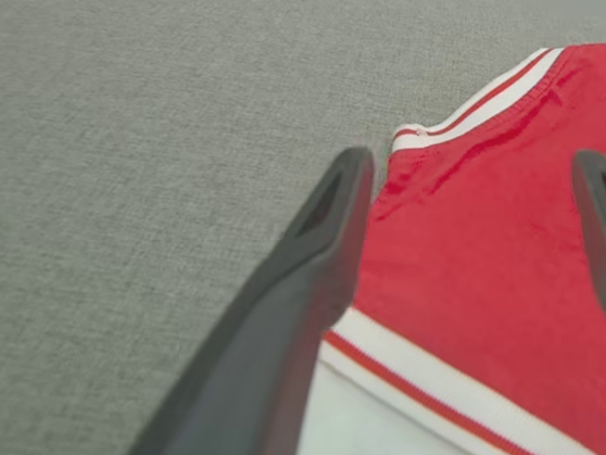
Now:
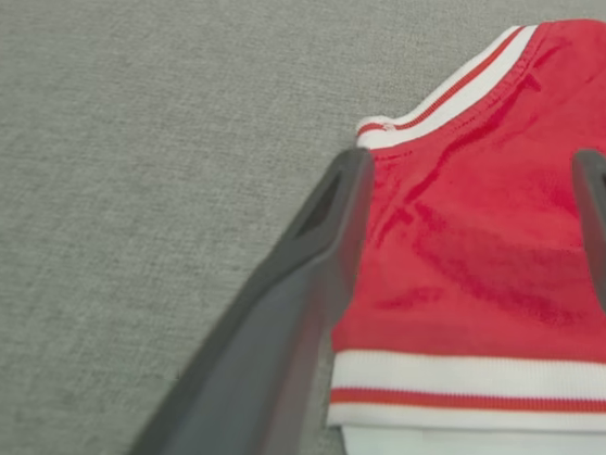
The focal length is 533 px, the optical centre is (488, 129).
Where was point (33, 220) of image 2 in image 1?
[124, 209]
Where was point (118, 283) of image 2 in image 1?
[201, 265]
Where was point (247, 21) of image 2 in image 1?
[299, 38]
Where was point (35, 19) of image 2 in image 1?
[112, 31]
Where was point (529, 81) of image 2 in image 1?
[551, 96]
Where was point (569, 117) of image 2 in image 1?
[593, 132]
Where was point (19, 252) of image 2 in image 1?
[114, 236]
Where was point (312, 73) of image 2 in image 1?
[359, 86]
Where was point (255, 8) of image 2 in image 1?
[306, 26]
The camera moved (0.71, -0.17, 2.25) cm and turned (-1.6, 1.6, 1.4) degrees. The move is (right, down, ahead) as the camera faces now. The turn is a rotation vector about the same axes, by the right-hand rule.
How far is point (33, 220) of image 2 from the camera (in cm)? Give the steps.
Match in image 1: (124, 209)
Lens distortion: too large to triangulate
Depth by eye: about 15.4 cm
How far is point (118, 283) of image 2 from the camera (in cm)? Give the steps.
Match in image 1: (201, 265)
Lens distortion: too large to triangulate
Depth by eye: about 14.6 cm
